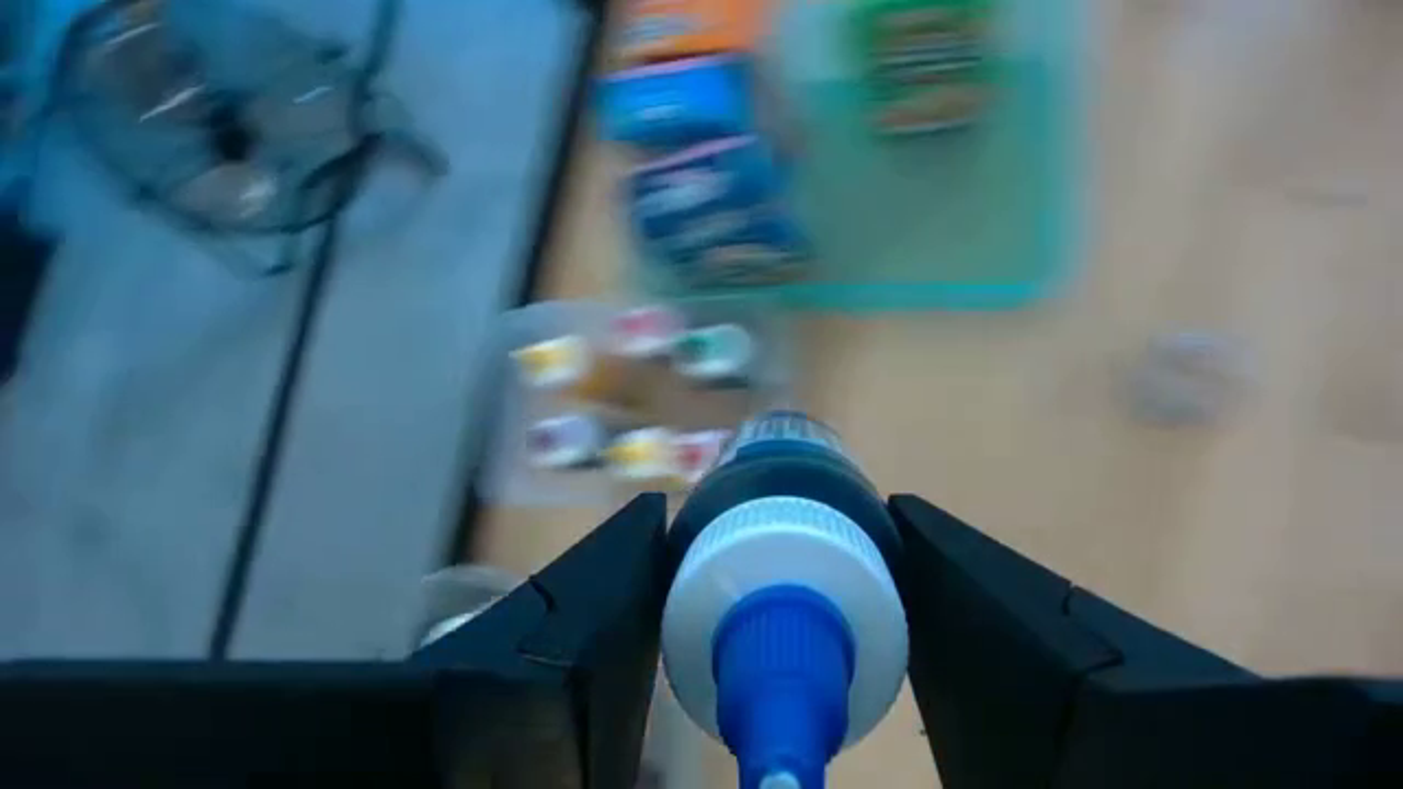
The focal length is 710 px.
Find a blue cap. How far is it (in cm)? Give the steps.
Position in the image: (781, 647)
Opposite edges: (717, 687), (847, 687)
Span in the image = 847 - 717 = 130 px
Real span: about 1.3 cm
Depth = focal length * real span / span in the image = 710 * 1.3 / 130 = 7.1 cm
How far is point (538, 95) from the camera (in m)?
1.619
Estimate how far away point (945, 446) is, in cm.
42.4
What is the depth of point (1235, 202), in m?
0.392
